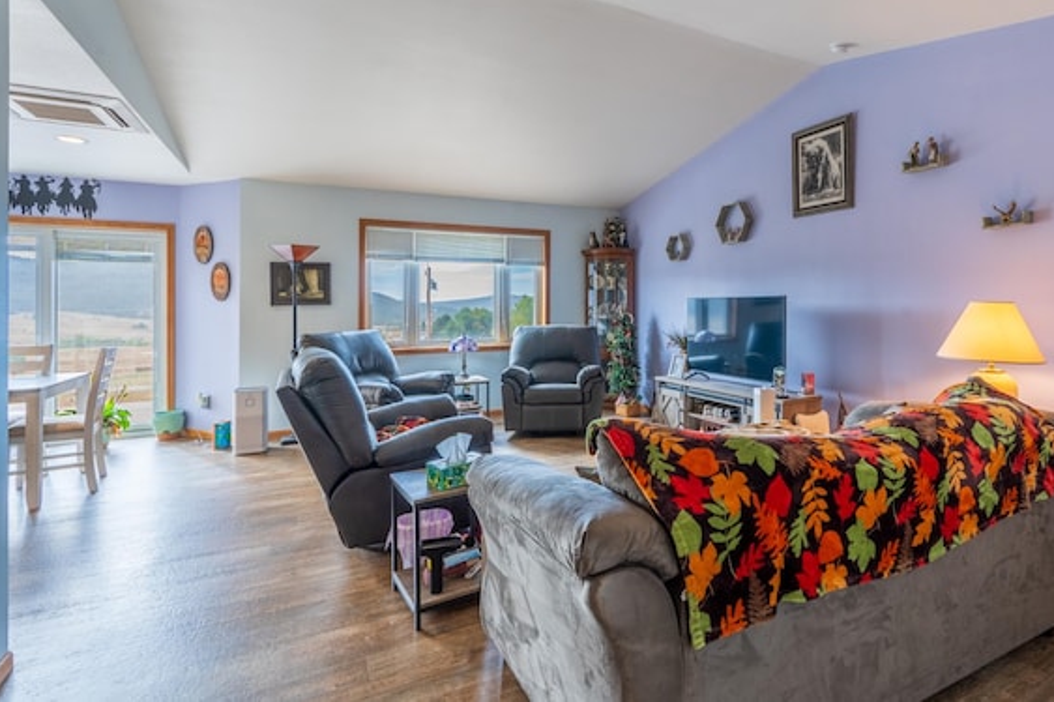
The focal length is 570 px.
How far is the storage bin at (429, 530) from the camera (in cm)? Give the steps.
Endpoints: (409, 512), (409, 569)
Physical span ≈ 24.2 cm
Apparent span = 569 - 512 = 57 px
Depth = focal length × physical span / apparent span = 570 × 24.2 / 57 = 242.0 cm
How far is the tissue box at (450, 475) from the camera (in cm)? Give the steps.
Endpoints: (425, 469), (469, 469)
Physical span ≈ 17.6 cm
Apparent span = 469 - 425 = 44 px
Depth = focal length × physical span / apparent span = 570 × 17.6 / 44 = 228.0 cm
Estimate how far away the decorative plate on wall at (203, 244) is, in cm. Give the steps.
Endpoints: (203, 224), (203, 264)
Physical span ≈ 36.3 cm
Apparent span = 264 - 224 = 40 px
Depth = focal length × physical span / apparent span = 570 × 36.3 / 40 = 517.3 cm
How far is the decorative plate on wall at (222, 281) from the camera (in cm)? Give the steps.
Endpoints: (221, 261), (221, 302)
Physical span ≈ 36.5 cm
Apparent span = 302 - 261 = 41 px
Depth = focal length × physical span / apparent span = 570 × 36.5 / 41 = 507.4 cm
